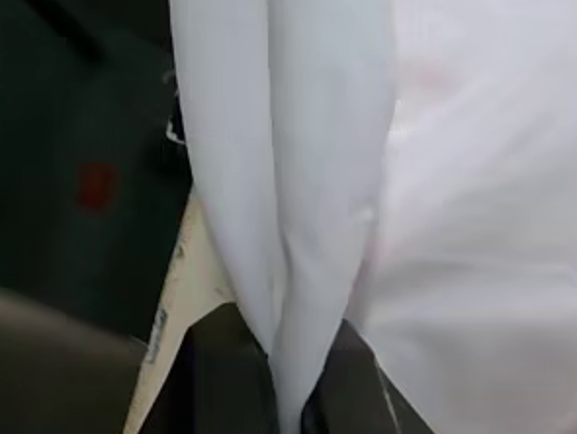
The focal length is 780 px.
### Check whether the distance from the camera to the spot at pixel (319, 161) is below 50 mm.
no

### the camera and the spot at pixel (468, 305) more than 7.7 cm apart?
yes

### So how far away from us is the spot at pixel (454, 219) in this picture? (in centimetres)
It's 10.5 cm away.

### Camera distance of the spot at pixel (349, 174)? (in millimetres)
Looks like 81 mm.

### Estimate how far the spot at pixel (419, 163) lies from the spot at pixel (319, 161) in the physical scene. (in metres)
~0.029 m

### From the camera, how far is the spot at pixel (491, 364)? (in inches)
Around 4.0 in.

